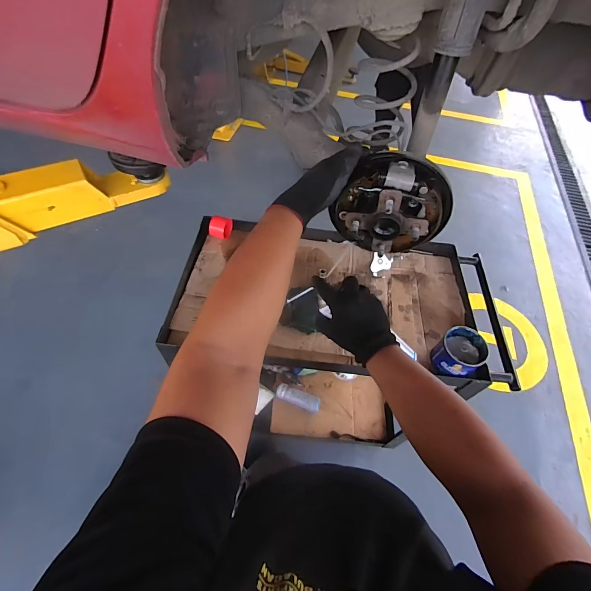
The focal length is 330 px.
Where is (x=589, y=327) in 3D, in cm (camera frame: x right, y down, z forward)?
(167.8, 18.0, 190.1)

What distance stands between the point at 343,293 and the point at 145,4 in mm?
422

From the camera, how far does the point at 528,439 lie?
1.558m

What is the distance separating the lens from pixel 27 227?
24.35 inches

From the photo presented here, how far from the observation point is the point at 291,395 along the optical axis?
4.898ft

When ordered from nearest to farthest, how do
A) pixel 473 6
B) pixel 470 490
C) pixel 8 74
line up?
pixel 470 490
pixel 473 6
pixel 8 74

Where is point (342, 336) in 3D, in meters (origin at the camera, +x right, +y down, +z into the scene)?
(0.077, 0.066, 0.542)

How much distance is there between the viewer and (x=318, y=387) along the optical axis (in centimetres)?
157.1

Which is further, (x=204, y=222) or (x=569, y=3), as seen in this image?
(x=204, y=222)

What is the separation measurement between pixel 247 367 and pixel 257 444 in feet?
3.899

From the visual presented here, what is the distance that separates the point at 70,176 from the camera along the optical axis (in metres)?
0.621

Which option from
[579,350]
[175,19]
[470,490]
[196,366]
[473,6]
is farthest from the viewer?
[579,350]

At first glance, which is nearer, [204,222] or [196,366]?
[196,366]

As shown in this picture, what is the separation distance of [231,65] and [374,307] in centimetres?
49.5

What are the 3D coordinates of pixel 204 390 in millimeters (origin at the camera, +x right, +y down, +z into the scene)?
(-83, 87, 306)

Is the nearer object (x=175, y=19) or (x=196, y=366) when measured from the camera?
(x=196, y=366)

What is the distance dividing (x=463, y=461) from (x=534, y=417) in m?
1.562

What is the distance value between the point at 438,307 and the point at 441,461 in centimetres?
59.9

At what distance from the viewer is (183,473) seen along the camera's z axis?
25.0cm

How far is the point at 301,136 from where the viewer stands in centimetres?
67.5

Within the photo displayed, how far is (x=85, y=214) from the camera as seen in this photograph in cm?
66.6

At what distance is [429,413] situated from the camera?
0.449 meters

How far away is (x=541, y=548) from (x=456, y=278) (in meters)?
0.777
